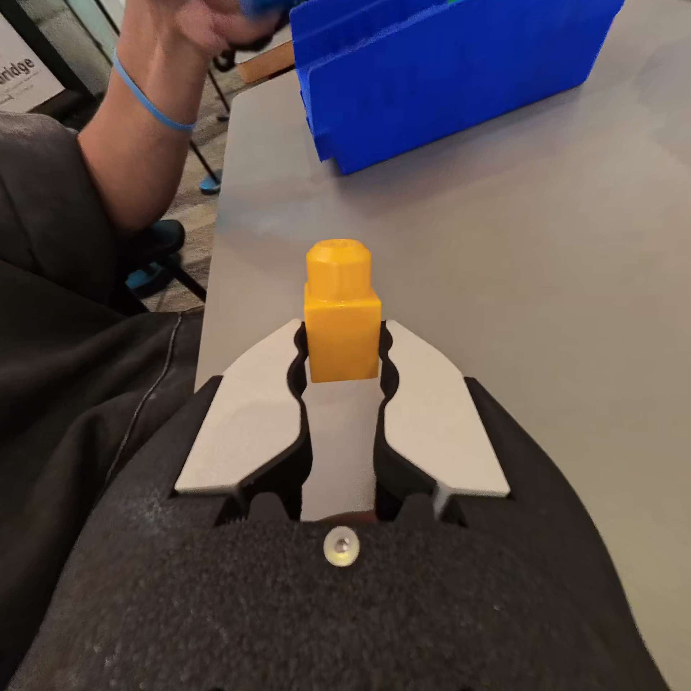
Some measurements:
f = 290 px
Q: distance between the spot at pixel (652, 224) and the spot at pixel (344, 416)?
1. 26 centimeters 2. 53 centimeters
1.
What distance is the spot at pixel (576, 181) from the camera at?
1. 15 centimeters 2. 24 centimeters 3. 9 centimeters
2.
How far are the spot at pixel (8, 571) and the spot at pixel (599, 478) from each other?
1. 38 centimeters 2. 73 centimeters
1.
